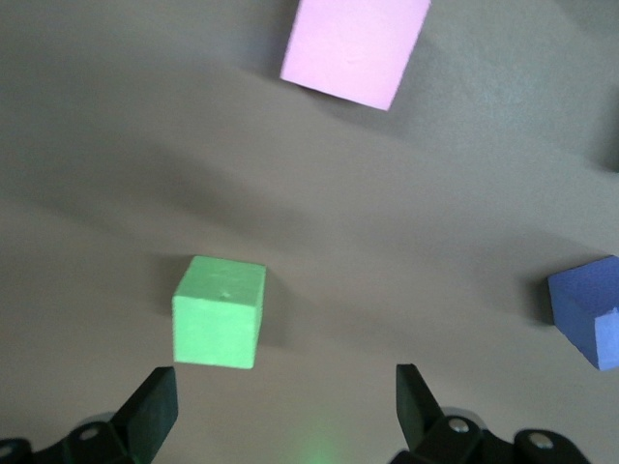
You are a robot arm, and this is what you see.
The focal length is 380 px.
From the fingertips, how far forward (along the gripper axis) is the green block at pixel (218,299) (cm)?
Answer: 10.1
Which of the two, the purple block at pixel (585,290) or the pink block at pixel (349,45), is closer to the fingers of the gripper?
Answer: pink block
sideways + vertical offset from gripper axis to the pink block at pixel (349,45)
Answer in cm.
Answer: 3.1 to the right and 15.4 up
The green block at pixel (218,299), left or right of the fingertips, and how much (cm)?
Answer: 5.4 to the left
